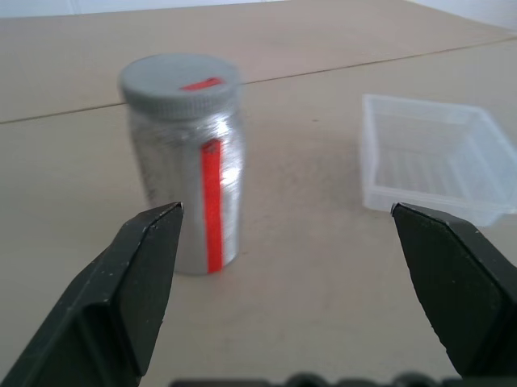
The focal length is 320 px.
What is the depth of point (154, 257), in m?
0.077
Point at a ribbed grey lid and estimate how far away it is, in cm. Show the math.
Location: (167, 86)
Edge pixels: (119, 86), (238, 86)
Apparent size = 238 - 119 = 119 px
True size: about 4.6 cm
Depth = focal length * true size / apparent size = 320 * 4.6 / 119 = 12.4 cm
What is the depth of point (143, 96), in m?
0.118
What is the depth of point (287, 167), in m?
0.263
